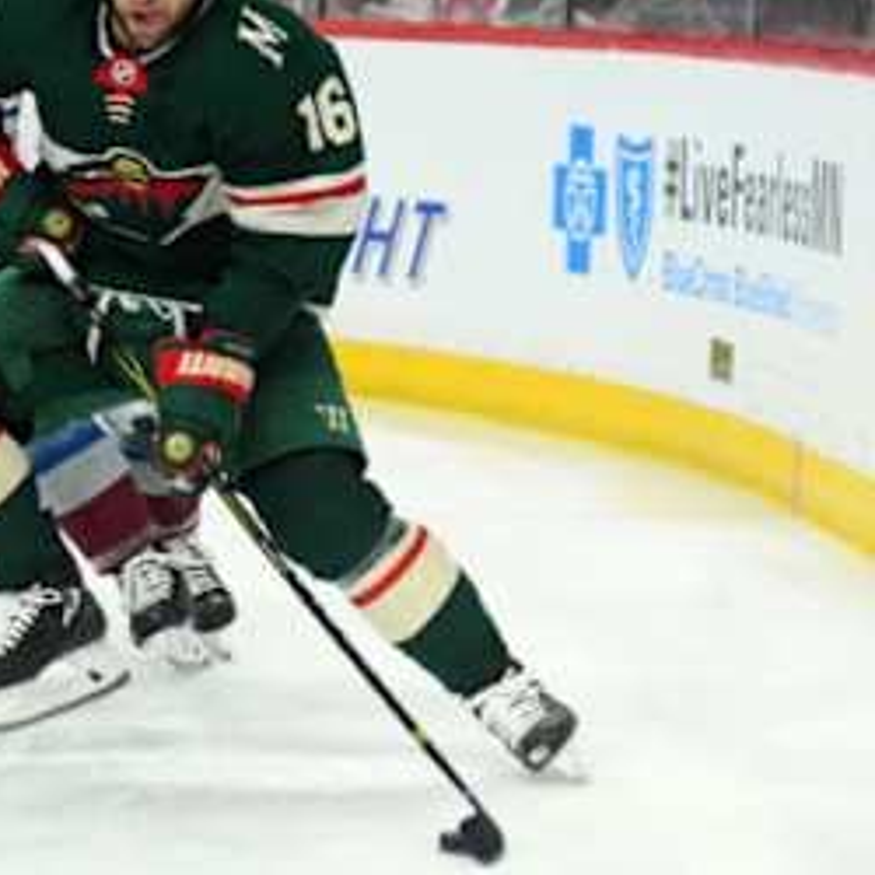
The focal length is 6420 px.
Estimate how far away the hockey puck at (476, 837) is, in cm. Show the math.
Opposite edges: (437, 838), (505, 838)
Real size ≈ 6.7 cm
Size in the image = 505 - 437 = 68 px
Distance = focal length * real size / size in the image = 6420 * 6.7 / 68 = 632.6 cm
